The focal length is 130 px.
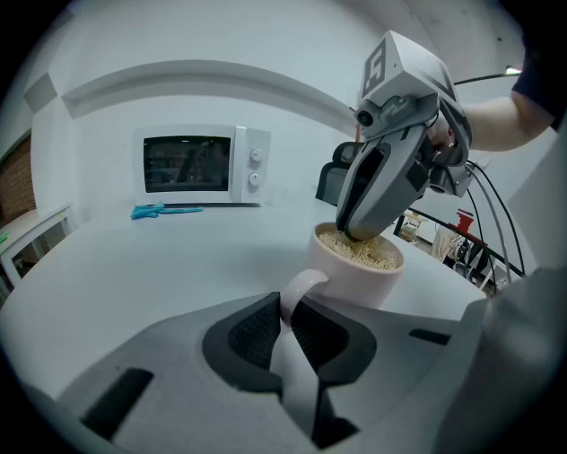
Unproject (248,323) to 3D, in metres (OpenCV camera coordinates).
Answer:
(-0.020, 0.056, 0.067)

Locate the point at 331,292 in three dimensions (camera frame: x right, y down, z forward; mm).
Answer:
(39, 53, 101)

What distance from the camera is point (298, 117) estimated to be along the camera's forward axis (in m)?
0.769

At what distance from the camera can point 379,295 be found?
9.6 cm

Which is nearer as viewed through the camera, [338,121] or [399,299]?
[399,299]

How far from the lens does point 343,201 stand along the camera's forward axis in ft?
0.402

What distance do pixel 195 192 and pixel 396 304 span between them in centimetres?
53.2

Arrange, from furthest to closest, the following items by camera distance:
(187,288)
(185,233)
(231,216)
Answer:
(231,216)
(185,233)
(187,288)

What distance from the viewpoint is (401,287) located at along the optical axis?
176 mm

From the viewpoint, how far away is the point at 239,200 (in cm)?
42.9

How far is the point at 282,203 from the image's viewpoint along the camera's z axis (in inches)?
20.55

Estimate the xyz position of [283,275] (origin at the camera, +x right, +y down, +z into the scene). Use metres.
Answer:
(-0.001, 0.069, 0.185)

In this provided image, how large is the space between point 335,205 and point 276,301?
724 millimetres

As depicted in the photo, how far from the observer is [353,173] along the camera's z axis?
12.5cm

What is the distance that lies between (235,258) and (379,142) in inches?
9.45

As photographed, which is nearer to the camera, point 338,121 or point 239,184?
point 239,184

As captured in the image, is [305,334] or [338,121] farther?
[338,121]

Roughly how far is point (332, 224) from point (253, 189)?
1.168ft

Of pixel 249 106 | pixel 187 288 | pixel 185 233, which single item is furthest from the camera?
pixel 249 106

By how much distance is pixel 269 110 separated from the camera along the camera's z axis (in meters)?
0.693

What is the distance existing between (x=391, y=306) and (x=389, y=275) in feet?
0.372

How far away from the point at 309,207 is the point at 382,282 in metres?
0.503

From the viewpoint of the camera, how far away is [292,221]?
394mm
